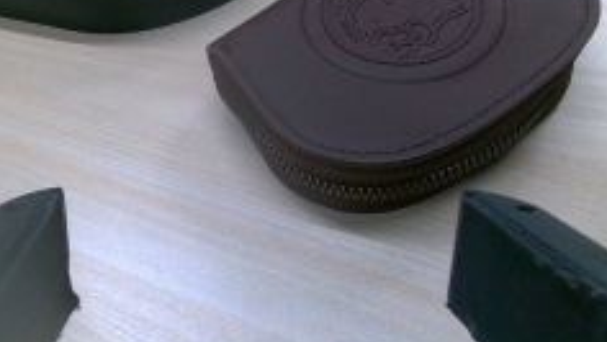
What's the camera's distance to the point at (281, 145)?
16 centimetres.

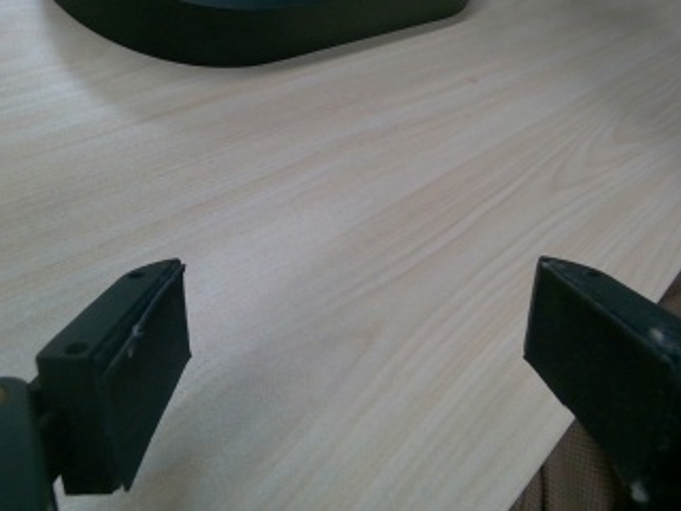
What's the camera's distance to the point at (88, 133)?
17 centimetres.

